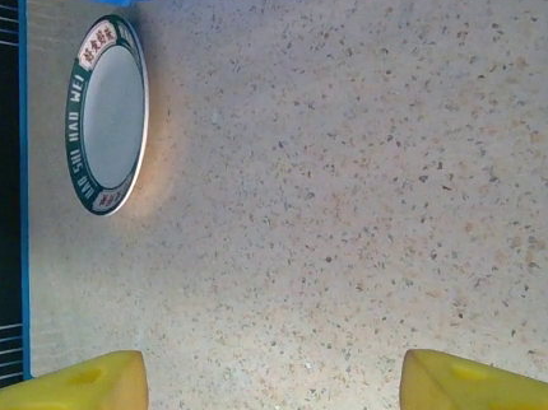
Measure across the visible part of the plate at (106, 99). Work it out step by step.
True size ≈ 17.8 cm
Edges: (106, 15), (106, 214)
Size in pixels = 214 - 15 = 199 px
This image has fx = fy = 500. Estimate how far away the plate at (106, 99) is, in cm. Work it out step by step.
Distance = focal length * true size / size in pixels = 500 * 17.8 / 199 = 44.7 cm
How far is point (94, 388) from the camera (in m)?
0.075
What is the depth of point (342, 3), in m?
0.260
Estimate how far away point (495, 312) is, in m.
0.199
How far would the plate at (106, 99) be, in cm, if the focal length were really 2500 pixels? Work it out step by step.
Distance = focal length * true size / size in pixels = 2500 * 17.8 / 199 = 223.6 cm
